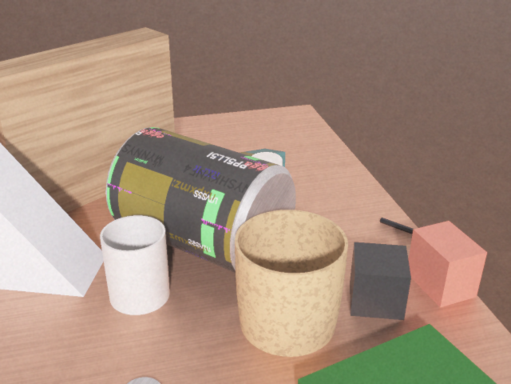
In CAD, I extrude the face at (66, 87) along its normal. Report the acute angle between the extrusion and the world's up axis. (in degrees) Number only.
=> 90
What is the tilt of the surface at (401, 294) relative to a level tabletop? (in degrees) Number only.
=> 90
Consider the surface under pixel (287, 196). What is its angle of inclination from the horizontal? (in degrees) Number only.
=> 90
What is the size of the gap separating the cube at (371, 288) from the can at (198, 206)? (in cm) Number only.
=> 5.0
